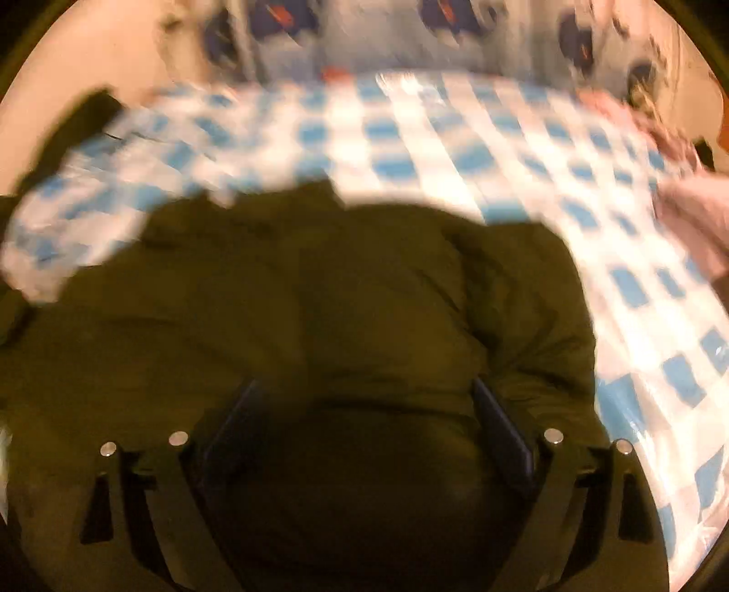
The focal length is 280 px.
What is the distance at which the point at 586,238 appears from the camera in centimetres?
20.5

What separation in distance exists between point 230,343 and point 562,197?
347 millimetres

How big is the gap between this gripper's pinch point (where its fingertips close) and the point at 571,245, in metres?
0.221

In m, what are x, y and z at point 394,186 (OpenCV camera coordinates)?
(0.030, -0.130, 0.285)

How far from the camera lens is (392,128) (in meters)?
0.354

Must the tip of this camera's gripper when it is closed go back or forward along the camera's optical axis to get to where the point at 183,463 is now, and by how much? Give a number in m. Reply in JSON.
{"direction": "back", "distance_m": 0.069}

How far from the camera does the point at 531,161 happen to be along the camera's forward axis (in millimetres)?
283

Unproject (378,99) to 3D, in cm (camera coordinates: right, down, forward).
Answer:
(1.9, -34.6, 37.9)

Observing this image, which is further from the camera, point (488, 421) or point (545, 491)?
point (488, 421)

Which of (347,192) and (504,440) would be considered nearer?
(504,440)

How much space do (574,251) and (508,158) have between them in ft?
0.529

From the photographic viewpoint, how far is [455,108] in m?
0.360

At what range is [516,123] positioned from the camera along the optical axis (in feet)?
1.093

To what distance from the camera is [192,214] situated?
0.689ft

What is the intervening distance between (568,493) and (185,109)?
2.199ft

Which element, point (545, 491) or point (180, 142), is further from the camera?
point (180, 142)

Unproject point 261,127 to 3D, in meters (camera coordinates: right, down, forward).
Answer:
(-0.178, -0.300, 0.380)

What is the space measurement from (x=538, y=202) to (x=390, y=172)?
0.171 m

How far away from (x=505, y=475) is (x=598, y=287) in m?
0.185

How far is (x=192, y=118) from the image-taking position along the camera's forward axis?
0.366 meters

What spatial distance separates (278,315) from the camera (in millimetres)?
159

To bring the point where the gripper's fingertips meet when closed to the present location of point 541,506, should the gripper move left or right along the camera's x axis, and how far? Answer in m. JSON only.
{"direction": "right", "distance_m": 0.041}

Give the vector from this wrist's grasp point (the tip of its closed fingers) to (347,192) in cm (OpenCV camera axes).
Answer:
(-2.1, -15.7, 15.4)

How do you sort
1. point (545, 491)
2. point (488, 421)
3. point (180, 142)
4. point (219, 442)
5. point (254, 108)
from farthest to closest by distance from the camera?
1. point (254, 108)
2. point (180, 142)
3. point (488, 421)
4. point (219, 442)
5. point (545, 491)

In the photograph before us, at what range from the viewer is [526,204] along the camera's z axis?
0.247 metres

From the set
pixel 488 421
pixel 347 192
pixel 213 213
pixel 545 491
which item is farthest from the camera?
pixel 347 192

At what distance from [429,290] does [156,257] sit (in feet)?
0.714
